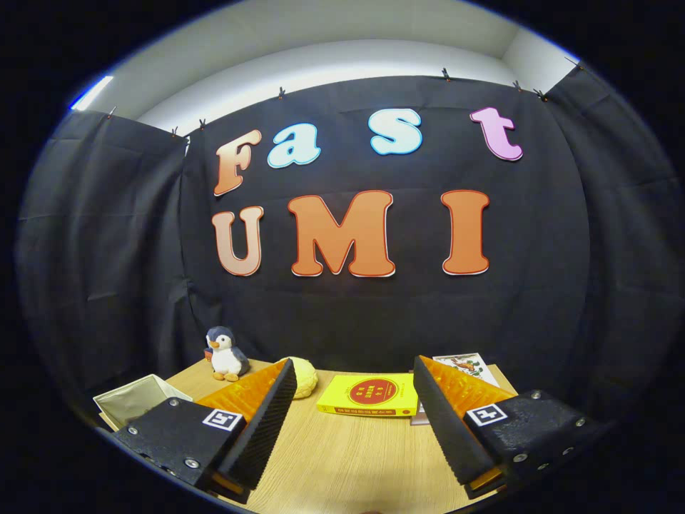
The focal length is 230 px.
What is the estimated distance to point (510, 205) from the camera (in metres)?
0.577

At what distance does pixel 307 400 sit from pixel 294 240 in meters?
0.604

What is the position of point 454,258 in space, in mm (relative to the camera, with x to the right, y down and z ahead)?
(339, 1, 653)

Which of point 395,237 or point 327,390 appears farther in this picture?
point 395,237

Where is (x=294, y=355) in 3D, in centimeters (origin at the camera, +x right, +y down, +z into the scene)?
(-20.0, 45.5, 85.6)

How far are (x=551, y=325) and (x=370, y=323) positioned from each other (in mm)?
678

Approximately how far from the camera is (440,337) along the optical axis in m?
0.674

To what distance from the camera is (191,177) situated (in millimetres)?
1034

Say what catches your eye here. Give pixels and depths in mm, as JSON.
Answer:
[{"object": "yellow book", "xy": [367, 395], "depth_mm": 495}]

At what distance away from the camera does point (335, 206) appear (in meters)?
0.761

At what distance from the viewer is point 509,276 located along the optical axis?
59.6 cm

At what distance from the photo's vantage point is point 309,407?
0.504 m

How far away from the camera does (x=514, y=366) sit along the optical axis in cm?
59.3

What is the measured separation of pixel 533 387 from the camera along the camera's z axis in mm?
556

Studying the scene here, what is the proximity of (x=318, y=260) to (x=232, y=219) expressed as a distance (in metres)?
0.464

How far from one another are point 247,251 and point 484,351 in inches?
39.15

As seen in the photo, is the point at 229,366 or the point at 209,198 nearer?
the point at 229,366
